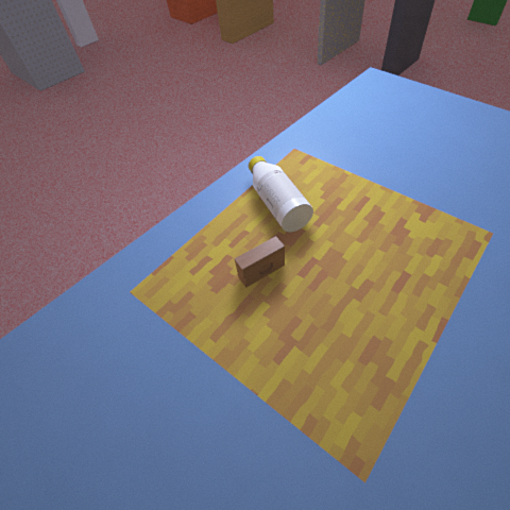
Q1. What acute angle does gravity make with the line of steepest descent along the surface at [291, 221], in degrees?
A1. approx. 0 degrees

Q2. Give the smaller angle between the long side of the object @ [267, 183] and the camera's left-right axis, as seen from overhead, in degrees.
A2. approx. 65 degrees

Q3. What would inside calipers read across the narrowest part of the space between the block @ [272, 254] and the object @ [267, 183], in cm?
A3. approx. 4 centimeters

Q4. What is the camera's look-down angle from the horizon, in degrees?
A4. approx. 53 degrees

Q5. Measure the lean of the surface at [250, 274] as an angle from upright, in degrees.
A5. approx. 0 degrees

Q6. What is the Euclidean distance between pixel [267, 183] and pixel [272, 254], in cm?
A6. approx. 13 centimeters

